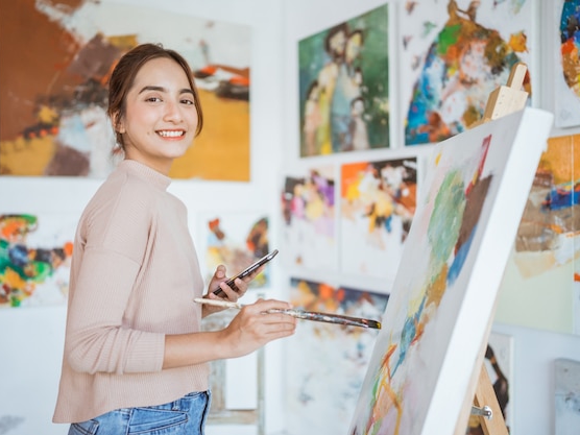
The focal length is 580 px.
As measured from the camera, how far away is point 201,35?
2950 millimetres

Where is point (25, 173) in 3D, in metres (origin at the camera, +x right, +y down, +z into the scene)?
(-1.17, -0.19, 2.53)

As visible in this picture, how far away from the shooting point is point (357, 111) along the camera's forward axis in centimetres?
263

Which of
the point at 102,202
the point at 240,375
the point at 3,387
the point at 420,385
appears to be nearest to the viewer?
the point at 420,385

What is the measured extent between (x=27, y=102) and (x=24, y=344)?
1.07 meters

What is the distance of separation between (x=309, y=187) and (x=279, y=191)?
27 cm

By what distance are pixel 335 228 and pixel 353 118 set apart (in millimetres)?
528

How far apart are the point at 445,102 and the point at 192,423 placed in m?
1.47

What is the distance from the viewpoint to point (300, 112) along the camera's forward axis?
3.03 meters

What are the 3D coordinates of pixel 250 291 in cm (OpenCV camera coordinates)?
(-21, 40, 309)

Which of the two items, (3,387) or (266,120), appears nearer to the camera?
(3,387)

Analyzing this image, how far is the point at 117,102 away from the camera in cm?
133

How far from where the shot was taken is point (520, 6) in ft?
6.08

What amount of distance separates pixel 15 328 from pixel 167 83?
169 cm

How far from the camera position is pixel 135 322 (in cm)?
116

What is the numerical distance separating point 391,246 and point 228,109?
1186 millimetres

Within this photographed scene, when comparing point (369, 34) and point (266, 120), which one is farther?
point (266, 120)

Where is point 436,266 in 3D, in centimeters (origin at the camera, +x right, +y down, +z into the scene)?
(27, 9, 106)

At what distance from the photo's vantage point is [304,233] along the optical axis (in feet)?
9.82

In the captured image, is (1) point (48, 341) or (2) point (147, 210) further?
(1) point (48, 341)

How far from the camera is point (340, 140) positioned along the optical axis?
8.99ft

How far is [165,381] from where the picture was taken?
1.18 meters

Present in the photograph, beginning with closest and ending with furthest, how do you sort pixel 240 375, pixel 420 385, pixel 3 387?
1. pixel 420 385
2. pixel 3 387
3. pixel 240 375
